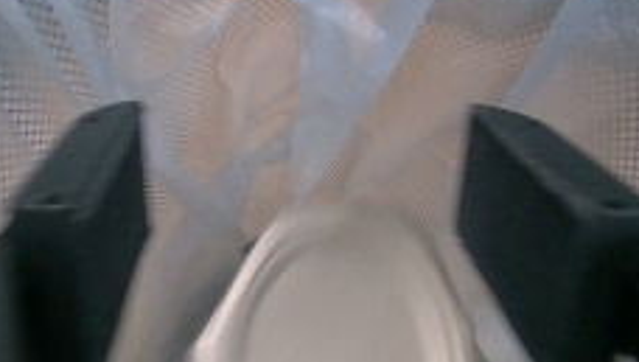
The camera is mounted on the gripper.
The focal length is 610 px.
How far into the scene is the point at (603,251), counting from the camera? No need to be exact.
approximately 3 inches

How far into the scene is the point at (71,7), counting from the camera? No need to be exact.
approximately 6 inches

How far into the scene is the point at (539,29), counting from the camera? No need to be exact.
approximately 8 inches

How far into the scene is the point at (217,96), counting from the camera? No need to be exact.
approximately 9 inches

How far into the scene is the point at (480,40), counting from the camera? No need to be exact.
approximately 8 inches

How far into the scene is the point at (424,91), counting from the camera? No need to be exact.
approximately 9 inches

